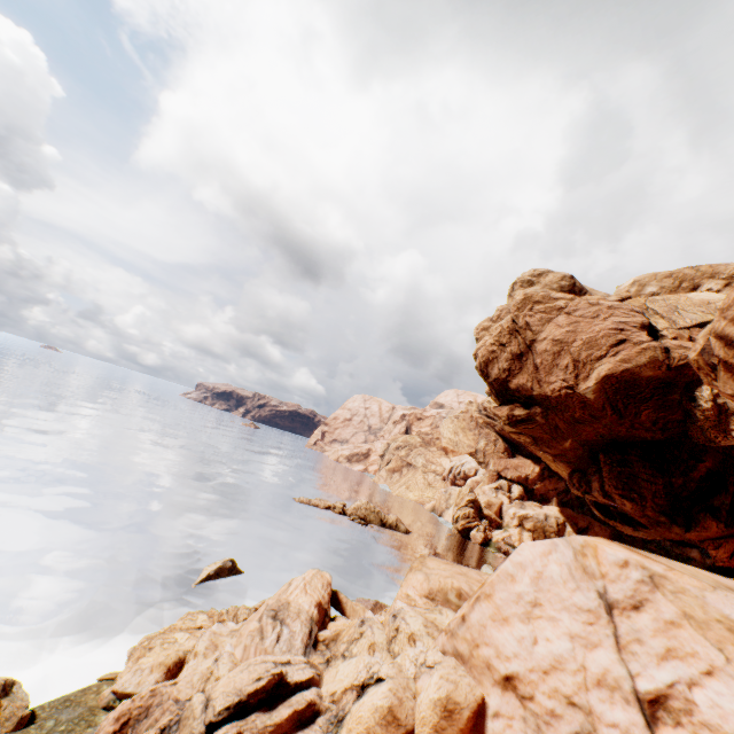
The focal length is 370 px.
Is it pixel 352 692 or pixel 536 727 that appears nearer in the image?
pixel 536 727

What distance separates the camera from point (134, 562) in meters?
22.9

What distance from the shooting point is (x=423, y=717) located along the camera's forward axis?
28.1 feet

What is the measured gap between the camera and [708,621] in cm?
775

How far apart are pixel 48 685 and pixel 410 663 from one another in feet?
43.9

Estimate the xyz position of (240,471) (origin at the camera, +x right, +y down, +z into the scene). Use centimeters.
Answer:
(-2042, 1691, 5912)

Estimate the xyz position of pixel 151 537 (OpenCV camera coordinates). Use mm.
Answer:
(-15820, 12530, 27000)

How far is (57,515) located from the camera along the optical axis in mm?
25891

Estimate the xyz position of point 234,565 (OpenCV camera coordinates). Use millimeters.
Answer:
(-9198, 13817, 25484)

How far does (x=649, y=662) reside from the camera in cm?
783

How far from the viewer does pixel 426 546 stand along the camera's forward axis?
4884 cm

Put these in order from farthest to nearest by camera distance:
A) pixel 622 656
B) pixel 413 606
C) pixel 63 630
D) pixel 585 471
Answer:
pixel 585 471 → pixel 63 630 → pixel 413 606 → pixel 622 656

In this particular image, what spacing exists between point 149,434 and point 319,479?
32.9 m

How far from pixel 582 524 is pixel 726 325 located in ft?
219

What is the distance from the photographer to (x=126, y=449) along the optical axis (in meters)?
51.0

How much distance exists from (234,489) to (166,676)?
37.0 meters

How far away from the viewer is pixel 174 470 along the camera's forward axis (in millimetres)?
47500

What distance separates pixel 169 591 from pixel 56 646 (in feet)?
21.0

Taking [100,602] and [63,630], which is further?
[100,602]

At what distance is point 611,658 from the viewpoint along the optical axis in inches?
317

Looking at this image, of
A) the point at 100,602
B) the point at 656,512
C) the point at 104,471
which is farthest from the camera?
the point at 104,471

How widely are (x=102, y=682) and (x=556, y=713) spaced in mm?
15958

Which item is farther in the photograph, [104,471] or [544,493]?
[544,493]
